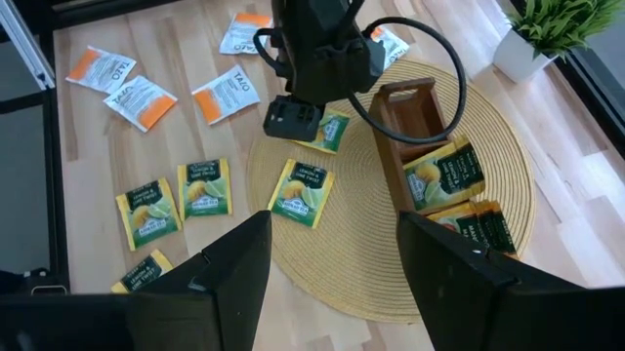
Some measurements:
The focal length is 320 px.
Would you say the green-and-yellow tea sachet at (305, 183) is less than 0.1 m from the gripper's fingertips? (Y/N)
=> N.
